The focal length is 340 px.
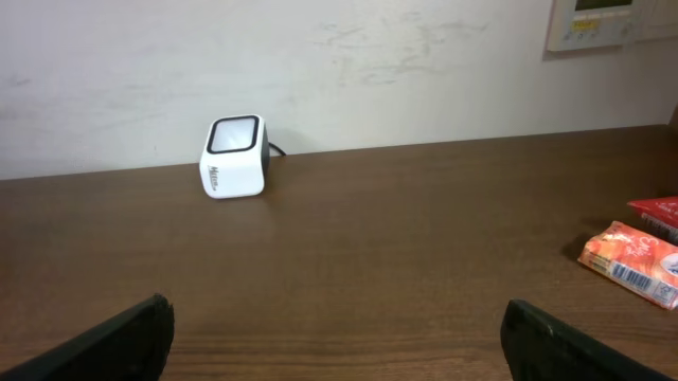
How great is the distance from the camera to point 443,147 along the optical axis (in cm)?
60.1

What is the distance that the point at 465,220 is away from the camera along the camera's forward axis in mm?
411

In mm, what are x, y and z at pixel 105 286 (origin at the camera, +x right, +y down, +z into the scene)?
(-250, 105, 369)

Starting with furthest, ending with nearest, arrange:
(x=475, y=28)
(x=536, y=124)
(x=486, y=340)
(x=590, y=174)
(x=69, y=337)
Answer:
(x=536, y=124) > (x=475, y=28) > (x=590, y=174) > (x=69, y=337) > (x=486, y=340)

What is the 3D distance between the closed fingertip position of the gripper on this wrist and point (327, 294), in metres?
0.244

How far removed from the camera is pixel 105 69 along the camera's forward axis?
0.567m

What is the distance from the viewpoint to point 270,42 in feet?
1.798

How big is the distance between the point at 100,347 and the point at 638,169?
627mm

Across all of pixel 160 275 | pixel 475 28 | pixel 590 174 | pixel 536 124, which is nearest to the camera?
pixel 160 275

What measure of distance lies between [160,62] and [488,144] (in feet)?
1.876

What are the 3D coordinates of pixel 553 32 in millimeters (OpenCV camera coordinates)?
(341, -246, 533)

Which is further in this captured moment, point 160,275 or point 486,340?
point 160,275

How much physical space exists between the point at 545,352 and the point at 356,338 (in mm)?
227

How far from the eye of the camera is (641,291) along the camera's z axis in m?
0.291

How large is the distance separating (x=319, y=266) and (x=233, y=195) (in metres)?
0.207

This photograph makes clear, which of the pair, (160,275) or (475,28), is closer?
(160,275)

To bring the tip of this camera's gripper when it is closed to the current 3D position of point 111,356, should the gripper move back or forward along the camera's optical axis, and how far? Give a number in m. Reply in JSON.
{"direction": "back", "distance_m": 0.025}

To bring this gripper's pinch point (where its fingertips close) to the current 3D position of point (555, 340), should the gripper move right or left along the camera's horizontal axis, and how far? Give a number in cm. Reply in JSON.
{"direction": "right", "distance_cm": 4.7}

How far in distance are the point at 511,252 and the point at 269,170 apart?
38.5cm

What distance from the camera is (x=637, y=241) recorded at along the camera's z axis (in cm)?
30.7

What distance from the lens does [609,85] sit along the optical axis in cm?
57.7

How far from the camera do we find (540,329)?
0.254 feet

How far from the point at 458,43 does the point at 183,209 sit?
1.623ft

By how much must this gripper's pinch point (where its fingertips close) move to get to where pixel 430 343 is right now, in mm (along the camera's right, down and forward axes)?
(76, 88, 178)

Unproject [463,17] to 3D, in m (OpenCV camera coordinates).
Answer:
(0.198, -0.267, 0.530)

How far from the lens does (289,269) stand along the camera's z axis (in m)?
0.365

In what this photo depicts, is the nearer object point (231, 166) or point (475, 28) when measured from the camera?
point (231, 166)
